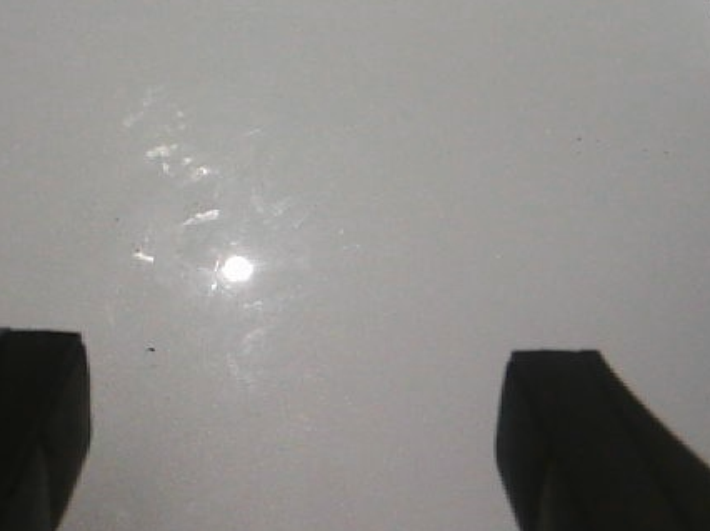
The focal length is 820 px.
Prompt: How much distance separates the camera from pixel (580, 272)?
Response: It's about 380 millimetres away.

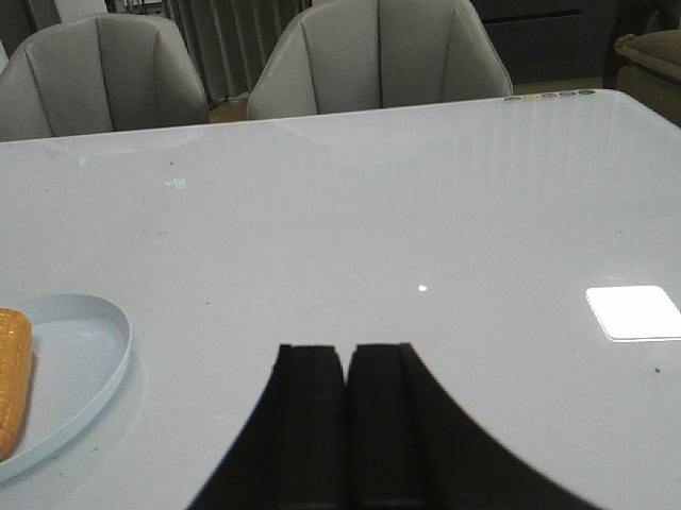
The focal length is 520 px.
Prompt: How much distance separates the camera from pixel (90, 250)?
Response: It's about 543 millimetres away.

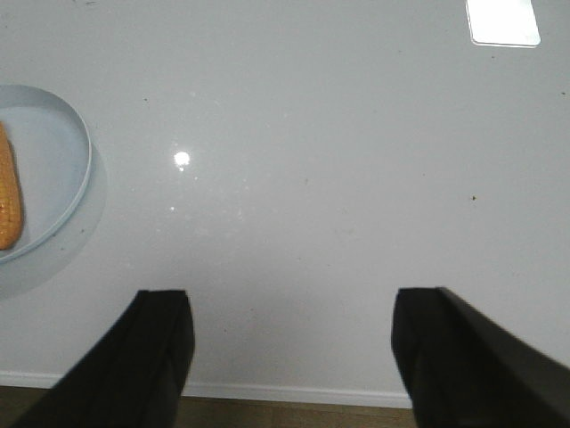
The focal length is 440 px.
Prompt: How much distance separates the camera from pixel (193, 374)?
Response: It's about 333 millimetres away.

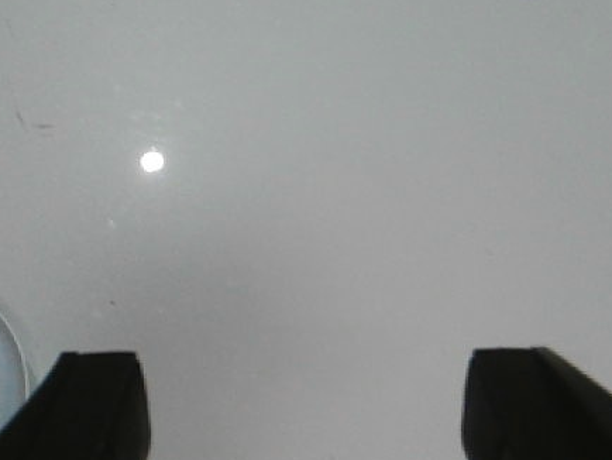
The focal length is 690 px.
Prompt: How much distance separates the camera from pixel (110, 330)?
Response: It's about 469 millimetres away.

